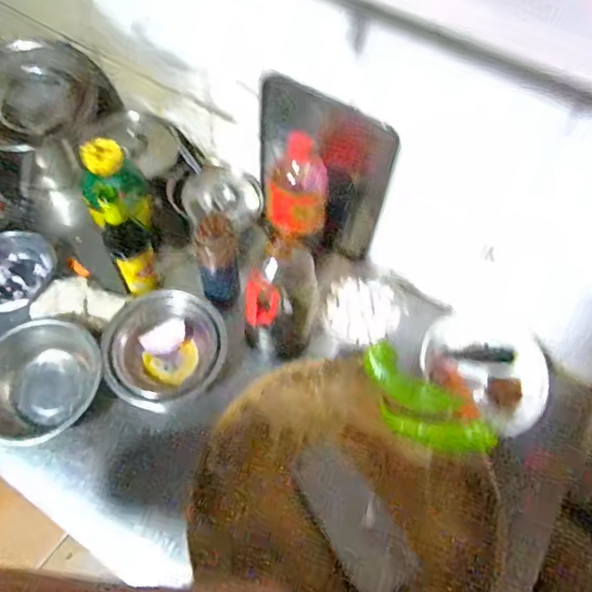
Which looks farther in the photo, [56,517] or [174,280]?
[174,280]

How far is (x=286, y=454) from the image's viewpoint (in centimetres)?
72.1

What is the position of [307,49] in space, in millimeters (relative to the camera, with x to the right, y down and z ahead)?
(18, -383, 794)

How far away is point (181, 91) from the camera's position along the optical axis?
0.874 metres

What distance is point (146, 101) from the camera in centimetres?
95.5

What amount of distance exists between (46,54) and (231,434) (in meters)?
0.767

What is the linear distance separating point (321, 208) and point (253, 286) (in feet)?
0.580

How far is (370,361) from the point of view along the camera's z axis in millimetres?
742

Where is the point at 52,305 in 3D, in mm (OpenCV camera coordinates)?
(-411, 15, 888)

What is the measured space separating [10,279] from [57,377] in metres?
0.208

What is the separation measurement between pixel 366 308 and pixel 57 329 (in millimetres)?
495

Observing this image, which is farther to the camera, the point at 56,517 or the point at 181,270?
the point at 181,270

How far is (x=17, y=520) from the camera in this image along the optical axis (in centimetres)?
169.6

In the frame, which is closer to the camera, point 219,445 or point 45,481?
point 219,445

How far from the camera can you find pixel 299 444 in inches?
28.55

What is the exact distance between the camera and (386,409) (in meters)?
0.730

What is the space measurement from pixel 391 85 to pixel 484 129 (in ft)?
0.537

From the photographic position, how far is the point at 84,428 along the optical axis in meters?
0.827

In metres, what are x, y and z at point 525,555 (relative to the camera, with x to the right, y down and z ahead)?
(0.324, 0.363, 0.771)

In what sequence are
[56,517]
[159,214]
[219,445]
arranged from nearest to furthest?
[219,445]
[56,517]
[159,214]

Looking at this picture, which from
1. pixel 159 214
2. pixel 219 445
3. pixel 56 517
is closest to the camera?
pixel 219 445

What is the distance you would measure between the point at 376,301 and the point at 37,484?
1.937ft

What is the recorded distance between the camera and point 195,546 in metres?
0.672
